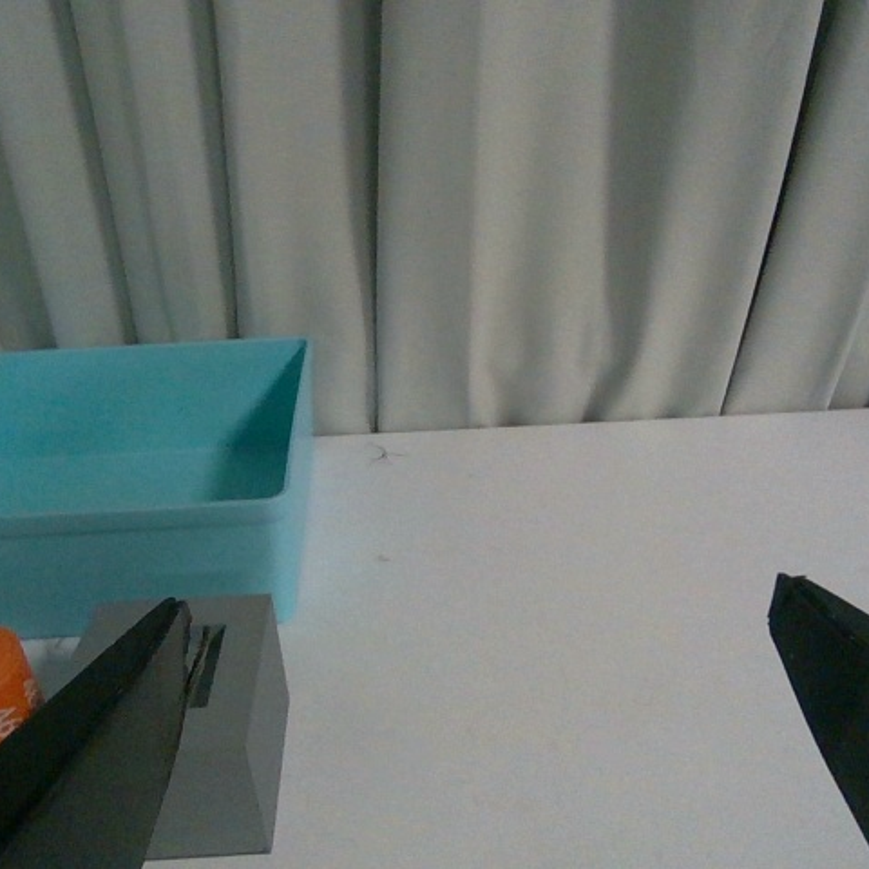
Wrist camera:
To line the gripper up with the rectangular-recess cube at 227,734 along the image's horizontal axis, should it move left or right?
left
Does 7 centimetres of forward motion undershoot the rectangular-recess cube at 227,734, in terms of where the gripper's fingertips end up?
yes
